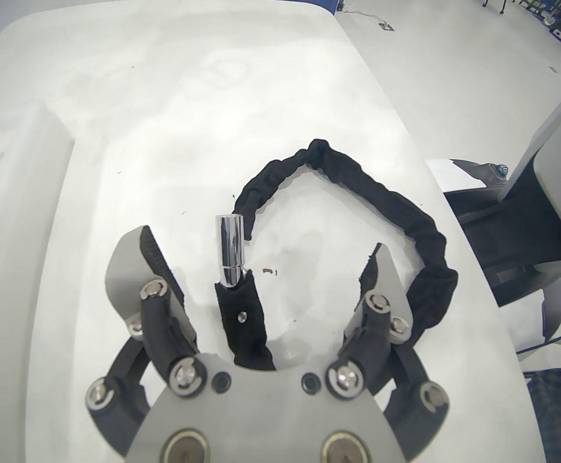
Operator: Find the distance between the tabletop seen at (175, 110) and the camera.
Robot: 23.5 centimeters
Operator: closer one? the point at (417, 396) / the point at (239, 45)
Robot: The point at (417, 396)
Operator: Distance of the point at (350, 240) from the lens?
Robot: 19.3 centimeters
